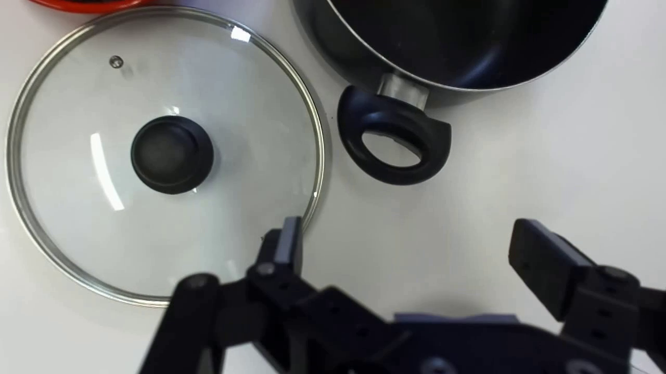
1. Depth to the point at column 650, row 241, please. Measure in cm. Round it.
approx. 42 cm
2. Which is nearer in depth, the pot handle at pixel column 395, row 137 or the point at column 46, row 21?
the pot handle at pixel column 395, row 137
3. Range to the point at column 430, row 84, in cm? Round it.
approx. 26 cm
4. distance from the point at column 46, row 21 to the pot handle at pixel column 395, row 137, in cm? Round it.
approx. 29 cm
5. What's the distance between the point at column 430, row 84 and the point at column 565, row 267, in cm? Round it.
approx. 16 cm
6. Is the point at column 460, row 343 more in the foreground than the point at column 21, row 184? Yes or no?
yes
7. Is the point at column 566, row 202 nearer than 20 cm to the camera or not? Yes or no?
no
